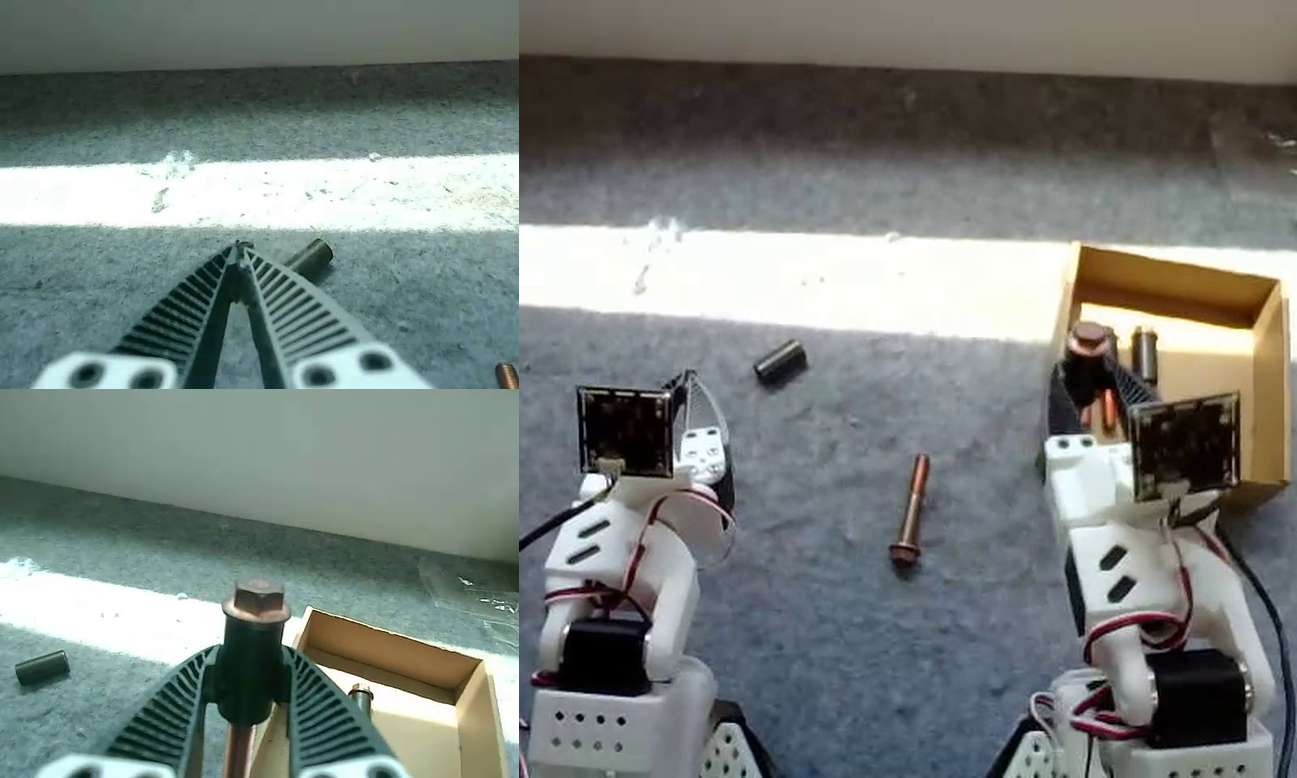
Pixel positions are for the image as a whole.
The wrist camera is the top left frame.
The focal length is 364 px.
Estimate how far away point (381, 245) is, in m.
0.260
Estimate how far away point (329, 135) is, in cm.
35.0
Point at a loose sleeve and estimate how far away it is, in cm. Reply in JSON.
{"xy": [312, 255], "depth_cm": 23.7}
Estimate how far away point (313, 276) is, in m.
0.241
